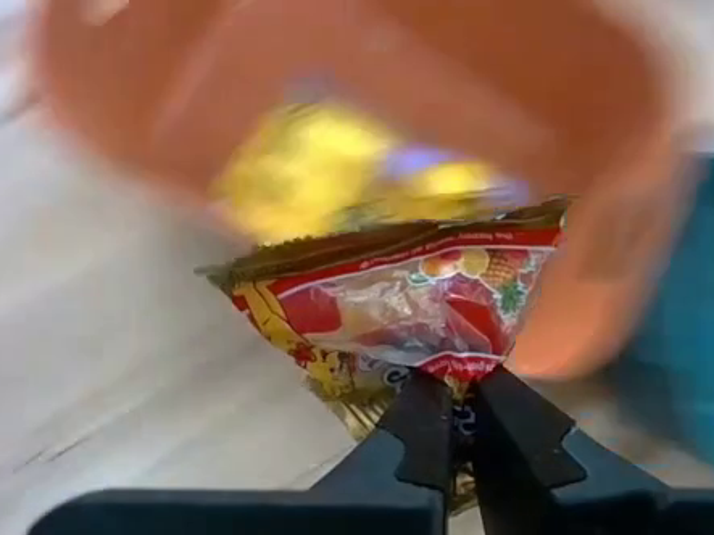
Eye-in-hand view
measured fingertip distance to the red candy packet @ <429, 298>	2.5 centimetres.
